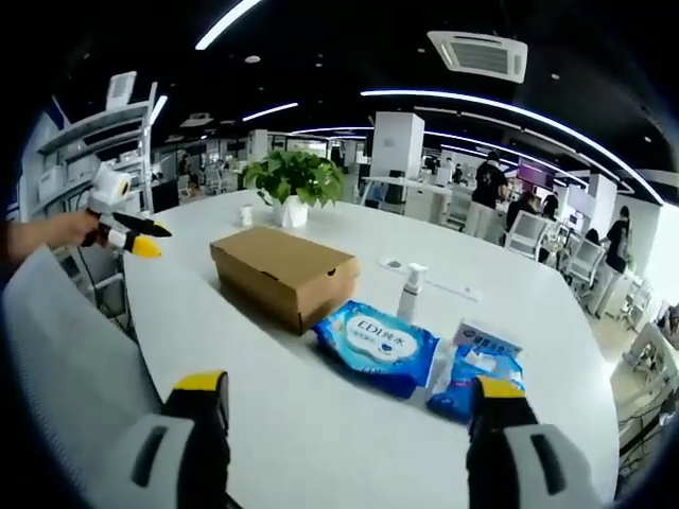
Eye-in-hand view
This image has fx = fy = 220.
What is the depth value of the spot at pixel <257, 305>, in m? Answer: 0.398 meters.
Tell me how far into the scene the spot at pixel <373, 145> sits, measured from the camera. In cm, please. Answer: 513.0 centimeters.
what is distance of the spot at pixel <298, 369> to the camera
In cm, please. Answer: 28.9 centimeters.
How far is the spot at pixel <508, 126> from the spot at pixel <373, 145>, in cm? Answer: 356.9 centimeters.
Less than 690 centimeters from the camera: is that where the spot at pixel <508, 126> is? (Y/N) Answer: Y.
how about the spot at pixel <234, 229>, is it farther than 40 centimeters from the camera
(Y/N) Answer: Y.
